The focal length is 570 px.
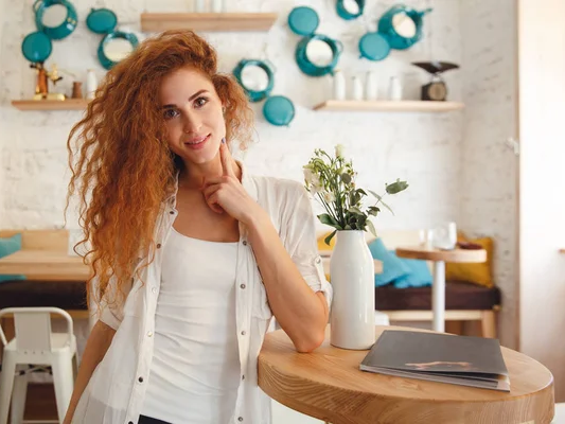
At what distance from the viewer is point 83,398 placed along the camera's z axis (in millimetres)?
1229

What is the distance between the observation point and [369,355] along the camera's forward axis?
1087 millimetres

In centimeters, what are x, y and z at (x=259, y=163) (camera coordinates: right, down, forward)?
(-17, -34, 408)

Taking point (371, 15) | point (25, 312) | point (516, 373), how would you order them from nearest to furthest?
point (516, 373), point (25, 312), point (371, 15)

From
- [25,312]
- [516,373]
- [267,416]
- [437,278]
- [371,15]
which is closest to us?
[516,373]

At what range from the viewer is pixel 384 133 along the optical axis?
4.16 m

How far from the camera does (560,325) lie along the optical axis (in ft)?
10.8

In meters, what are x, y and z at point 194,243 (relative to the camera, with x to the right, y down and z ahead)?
(-0.19, 0.07, 1.26)

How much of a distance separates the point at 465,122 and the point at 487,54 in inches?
20.7

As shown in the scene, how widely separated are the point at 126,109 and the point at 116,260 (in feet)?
1.14

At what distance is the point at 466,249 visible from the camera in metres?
3.19

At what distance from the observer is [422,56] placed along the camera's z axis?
418cm

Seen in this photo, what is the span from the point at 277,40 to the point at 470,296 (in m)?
2.17

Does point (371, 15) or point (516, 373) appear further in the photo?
point (371, 15)

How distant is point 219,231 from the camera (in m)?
1.29

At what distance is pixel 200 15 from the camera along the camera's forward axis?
12.3ft

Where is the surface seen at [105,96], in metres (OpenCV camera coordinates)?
(-0.43, -0.28, 1.37)

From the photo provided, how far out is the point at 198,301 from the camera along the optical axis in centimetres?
122

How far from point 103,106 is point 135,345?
1.89 feet

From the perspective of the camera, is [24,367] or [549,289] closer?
[24,367]

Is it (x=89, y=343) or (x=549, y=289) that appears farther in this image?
(x=549, y=289)

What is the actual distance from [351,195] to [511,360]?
45 centimetres

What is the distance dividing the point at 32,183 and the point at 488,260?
3108mm
